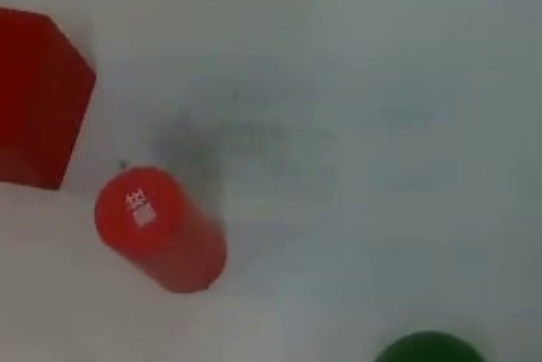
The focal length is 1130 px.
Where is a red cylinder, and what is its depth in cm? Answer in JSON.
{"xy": [147, 218], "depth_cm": 35.0}
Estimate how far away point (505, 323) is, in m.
0.392
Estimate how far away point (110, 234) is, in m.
0.350
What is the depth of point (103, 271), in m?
0.410
